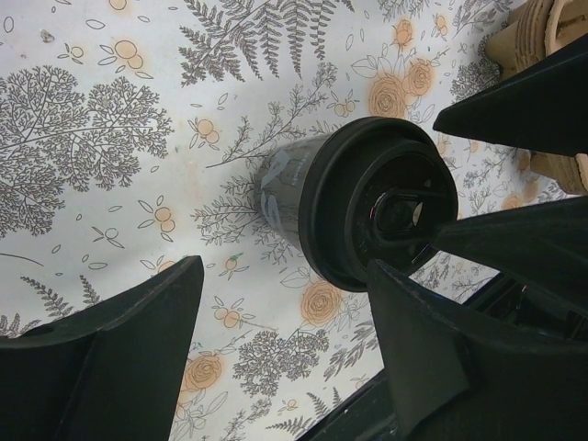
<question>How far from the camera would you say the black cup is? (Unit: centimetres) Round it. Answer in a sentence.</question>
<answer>The black cup sits about 15 centimeters away.</answer>
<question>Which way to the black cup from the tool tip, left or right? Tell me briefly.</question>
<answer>Right, that's it.</answer>
